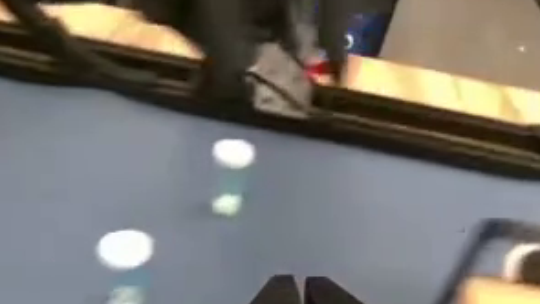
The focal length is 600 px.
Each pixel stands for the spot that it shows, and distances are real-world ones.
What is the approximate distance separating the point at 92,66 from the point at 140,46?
0.241 feet

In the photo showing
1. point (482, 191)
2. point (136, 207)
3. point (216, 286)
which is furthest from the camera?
point (482, 191)

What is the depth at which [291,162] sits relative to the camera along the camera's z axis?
1.797ft

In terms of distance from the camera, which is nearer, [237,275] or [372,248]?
[237,275]

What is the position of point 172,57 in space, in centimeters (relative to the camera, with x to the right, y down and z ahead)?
(-10.0, -9.6, 62.1)

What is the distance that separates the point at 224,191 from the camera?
469mm

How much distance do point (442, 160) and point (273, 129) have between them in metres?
0.17

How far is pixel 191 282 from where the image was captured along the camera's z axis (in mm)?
418

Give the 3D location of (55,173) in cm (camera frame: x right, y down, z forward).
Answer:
(-17.6, 1.7, 48.2)

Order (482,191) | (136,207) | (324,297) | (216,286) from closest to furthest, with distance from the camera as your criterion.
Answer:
(324,297)
(216,286)
(136,207)
(482,191)

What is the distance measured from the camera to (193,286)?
41.5cm

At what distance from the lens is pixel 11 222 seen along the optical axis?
434mm

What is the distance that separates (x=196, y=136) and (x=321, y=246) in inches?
6.45

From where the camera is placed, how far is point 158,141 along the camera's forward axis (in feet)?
1.76

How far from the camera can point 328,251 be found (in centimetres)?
46.5

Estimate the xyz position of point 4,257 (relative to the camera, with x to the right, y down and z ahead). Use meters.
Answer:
(-0.187, 0.074, 0.408)

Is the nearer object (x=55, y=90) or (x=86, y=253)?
(x=86, y=253)

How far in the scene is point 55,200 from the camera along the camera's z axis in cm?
45.8

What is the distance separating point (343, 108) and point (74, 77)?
266 millimetres

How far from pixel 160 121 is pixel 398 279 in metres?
0.26

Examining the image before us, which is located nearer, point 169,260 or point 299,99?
point 169,260

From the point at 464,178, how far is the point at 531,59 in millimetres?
2489

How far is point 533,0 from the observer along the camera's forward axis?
11.146 feet
